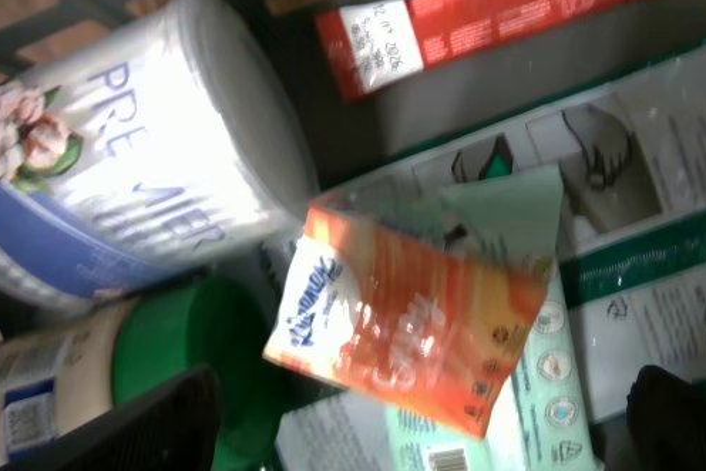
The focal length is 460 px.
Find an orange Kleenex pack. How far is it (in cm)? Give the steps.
Pixel: (404, 323)
Edge pixels: (287, 279), (516, 360)
Size in pixels = sqrt((516 - 287)^2 + (360 - 279)^2) = 243 px
True size: about 7.1 cm
Depth = focal length * true size / size in pixels = 460 * 7.1 / 243 = 13.4 cm
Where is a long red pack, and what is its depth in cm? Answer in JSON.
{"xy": [387, 39], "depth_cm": 17.9}
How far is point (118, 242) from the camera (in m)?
0.128
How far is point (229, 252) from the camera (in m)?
0.149
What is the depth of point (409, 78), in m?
0.186
